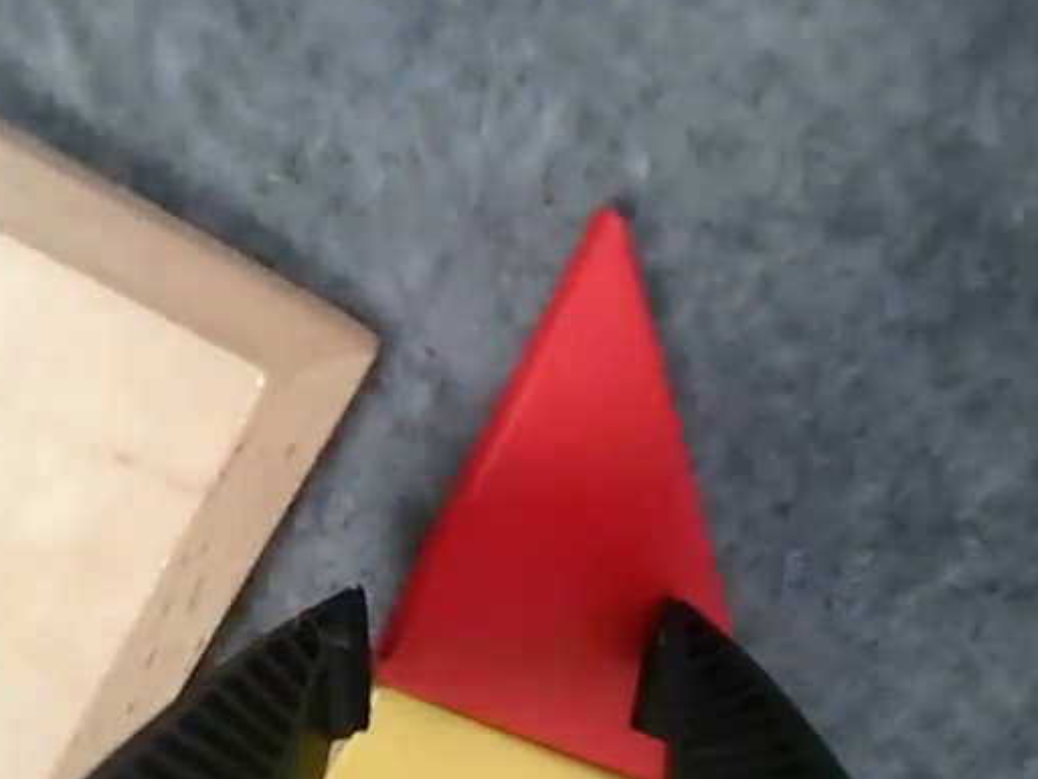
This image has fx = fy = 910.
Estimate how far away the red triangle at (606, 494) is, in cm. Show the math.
Physical span ≈ 3.3 cm
Opposite edges: (481, 439), (707, 539)
Apparent span = √((707 − 481)² + (539 − 439)²) = 247 px
Depth = focal length × physical span / apparent span = 910 × 3.3 / 247 = 12.2 cm
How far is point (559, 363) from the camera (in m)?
0.109
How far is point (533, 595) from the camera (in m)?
0.122
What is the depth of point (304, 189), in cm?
10.5
